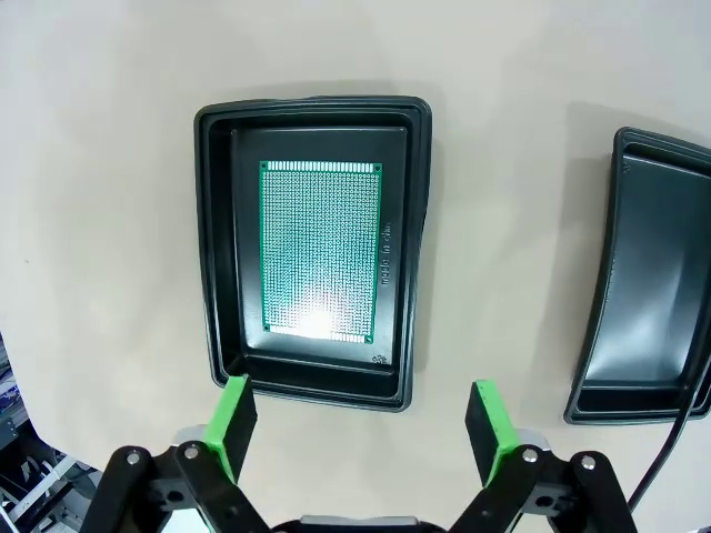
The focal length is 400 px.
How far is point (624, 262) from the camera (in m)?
0.220
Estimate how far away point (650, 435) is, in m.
0.251
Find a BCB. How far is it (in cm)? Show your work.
Pixel: (323, 247)
Edge pixels: (316, 338), (321, 162)
Apparent size = √((321 − 316)² + (338 − 162)²) = 176 px
Real size ≈ 11.9 cm
Depth = focal length × real size ÷ apparent size = 400 × 11.9 ÷ 176 = 27.0 cm
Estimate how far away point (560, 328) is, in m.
0.243
